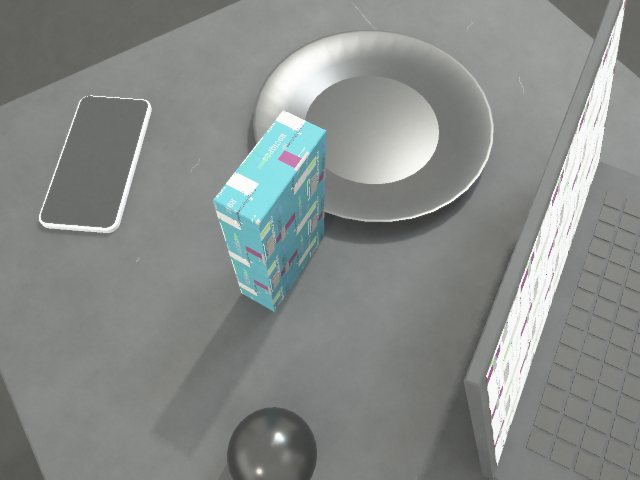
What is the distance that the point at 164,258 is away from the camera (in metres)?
0.540

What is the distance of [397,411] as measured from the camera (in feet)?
1.568

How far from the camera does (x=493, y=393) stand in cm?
32.9

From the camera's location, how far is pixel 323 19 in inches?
26.81

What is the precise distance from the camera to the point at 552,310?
0.506m

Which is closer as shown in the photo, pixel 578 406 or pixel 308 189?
pixel 308 189

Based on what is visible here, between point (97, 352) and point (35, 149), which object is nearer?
point (97, 352)

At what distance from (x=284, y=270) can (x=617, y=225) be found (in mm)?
318

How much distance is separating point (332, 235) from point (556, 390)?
0.235 metres

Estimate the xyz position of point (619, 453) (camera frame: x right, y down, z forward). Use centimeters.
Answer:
(23.3, 16.6, 45.2)

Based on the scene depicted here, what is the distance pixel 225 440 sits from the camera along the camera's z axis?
467 millimetres

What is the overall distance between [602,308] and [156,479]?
399 mm

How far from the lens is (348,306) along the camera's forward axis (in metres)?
0.519

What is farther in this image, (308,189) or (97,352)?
(97,352)

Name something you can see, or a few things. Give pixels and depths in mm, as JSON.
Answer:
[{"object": "phone", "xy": [96, 165], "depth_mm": 576}, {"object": "ball", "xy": [272, 447], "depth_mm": 401}]

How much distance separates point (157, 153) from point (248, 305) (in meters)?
0.194

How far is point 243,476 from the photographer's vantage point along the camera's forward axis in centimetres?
40.3

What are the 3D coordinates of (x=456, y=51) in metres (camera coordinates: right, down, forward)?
(0.155, -0.214, 0.659)
